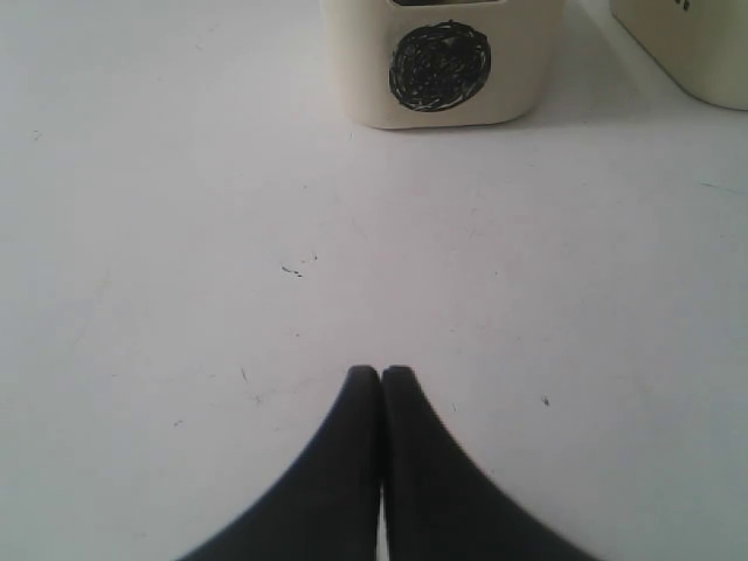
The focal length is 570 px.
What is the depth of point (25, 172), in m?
0.407
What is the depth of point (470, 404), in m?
0.256
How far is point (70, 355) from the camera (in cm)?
28.5
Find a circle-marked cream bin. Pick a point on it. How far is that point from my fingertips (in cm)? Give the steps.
Where the fingertips would meet: at (380, 407), depth ≈ 12.0 cm
Circle-marked cream bin: at (465, 63), depth ≈ 38.3 cm
Ahead = object depth − fingertip depth = 38.3 − 12.0 = 26.3 cm
Right of the fingertips ≈ 6.0 cm
Down from the fingertips ≈ -15.9 cm
Total distance = √(ahead² + right² + down²) = √(26.3² + 6.0² + (-15.9)²) = 31.3 cm
